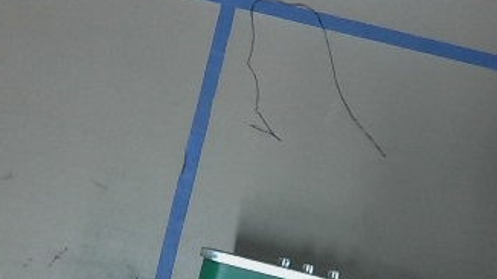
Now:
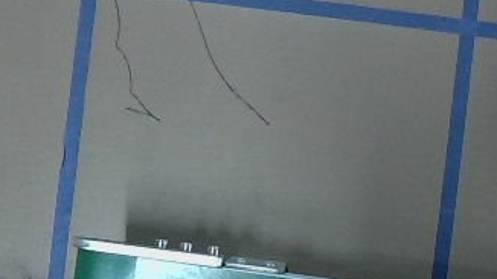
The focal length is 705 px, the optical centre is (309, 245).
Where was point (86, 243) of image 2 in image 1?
[213, 254]
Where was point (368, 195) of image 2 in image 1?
[473, 236]
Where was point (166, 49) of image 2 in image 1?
[295, 73]
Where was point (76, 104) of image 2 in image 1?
[202, 115]
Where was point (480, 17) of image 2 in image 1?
out of view
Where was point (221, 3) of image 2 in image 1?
[353, 35]
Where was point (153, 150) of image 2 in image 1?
[270, 168]
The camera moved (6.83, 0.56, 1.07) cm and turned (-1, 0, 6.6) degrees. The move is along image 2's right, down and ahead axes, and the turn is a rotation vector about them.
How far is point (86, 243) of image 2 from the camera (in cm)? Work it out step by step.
Match in image 1: (213, 254)
Lens distortion: small
Corrected for the turn = (213, 254) rotated by (1, 0, -6.6) degrees = (214, 253)
Shift in x = 214 - 86 = 128 px
Pixels from centre = 214 - 309 = -95 px
Depth = (focal length * move right - pixels from centre * move ahead) / shift = (705 * 6.83 - (-95) * 1.07) / 128 = (4815.15 - (-101.65)) / 128 = 4916.8 / 128 = 38.4 cm
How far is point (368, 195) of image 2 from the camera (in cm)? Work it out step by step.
Match in image 1: (473, 236)
Lens distortion: small
Corrected for the turn = (473, 236) rotated by (1, 0, -6.6) degrees = (470, 205)
Shift in x = 470 - 368 = 102 px
Pixels from centre = 470 - 309 = 161 px
Depth = (focal length * move right - pixels from centre * move ahead) / shift = (705 * 6.83 - 161 * 1.07) / 102 = (4815.15 - 172.27) / 102 = 4642.88 / 102 = 45.5 cm
